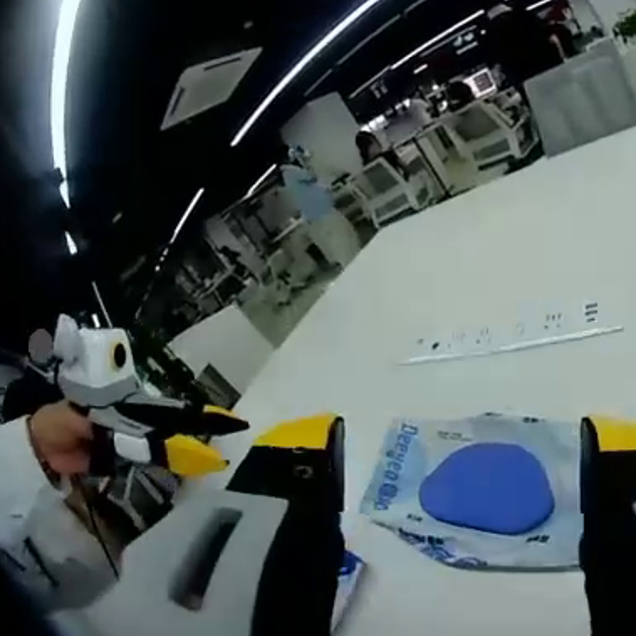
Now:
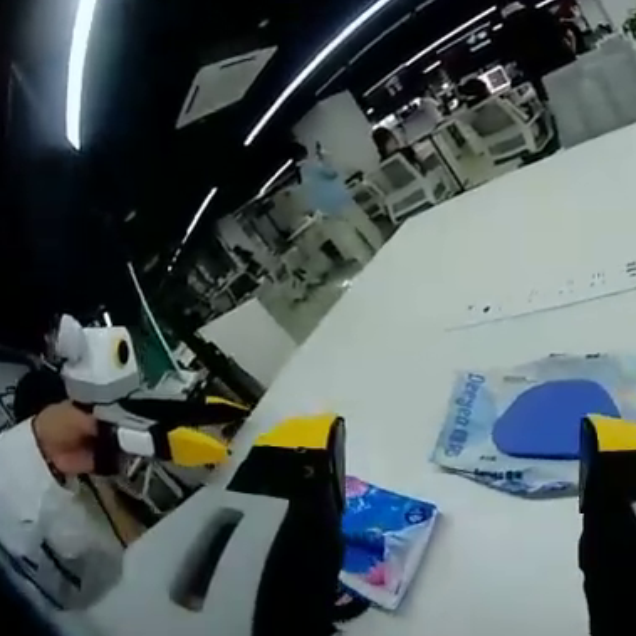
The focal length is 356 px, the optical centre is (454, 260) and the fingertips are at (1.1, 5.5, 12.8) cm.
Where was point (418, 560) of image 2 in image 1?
[342, 611]
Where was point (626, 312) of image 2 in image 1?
[578, 362]
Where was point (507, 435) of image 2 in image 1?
[434, 497]
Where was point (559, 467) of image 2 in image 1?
[479, 540]
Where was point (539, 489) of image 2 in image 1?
[458, 560]
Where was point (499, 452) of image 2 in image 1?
[425, 513]
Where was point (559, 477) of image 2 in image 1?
[476, 552]
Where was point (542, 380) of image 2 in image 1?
[477, 439]
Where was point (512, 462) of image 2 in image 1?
[436, 526]
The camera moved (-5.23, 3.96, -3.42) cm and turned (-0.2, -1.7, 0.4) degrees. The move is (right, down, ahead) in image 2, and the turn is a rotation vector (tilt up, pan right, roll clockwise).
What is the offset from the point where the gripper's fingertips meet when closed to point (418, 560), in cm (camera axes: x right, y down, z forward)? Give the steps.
In image 1: (342, 611)
Lens distortion: too large to triangulate
Estimated depth ≈ 19.9 cm
Right of the camera ≈ -2.8 cm
Down from the camera ≈ 23.1 cm
From the fingertips = (right, down, depth) - fingertips = (-2.8, 23.1, 19.9) - (1.1, 5.5, 12.8) = (-3.9, 17.6, 7.1) cm
Between the fingers? no
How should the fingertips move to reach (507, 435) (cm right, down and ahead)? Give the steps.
In image 1: (434, 497)
Lens distortion: too large to triangulate
Estimated depth ≈ 27.1 cm
Right of the camera ≈ 4.5 cm
Down from the camera ≈ 14.7 cm
From the fingertips = (right, down, depth) - fingertips = (4.5, 14.7, 27.1) - (1.1, 5.5, 12.8) = (3.4, 9.2, 14.3) cm
Between the fingers? no
